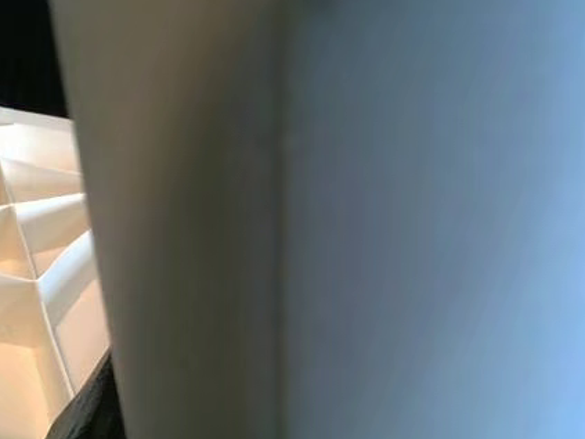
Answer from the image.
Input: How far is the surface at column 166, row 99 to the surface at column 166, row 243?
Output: approx. 1.3 centimetres
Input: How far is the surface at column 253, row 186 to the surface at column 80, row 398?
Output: approx. 4.1 centimetres
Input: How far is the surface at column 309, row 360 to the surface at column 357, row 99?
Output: approx. 2.3 centimetres
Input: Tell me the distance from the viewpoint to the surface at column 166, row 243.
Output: approx. 5.1 centimetres
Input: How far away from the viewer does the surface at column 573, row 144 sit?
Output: approx. 4.6 centimetres
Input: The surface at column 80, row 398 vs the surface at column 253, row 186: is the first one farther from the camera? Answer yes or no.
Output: yes
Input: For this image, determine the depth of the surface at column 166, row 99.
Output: approx. 4.7 centimetres
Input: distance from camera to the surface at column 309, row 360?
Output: approx. 5.0 centimetres
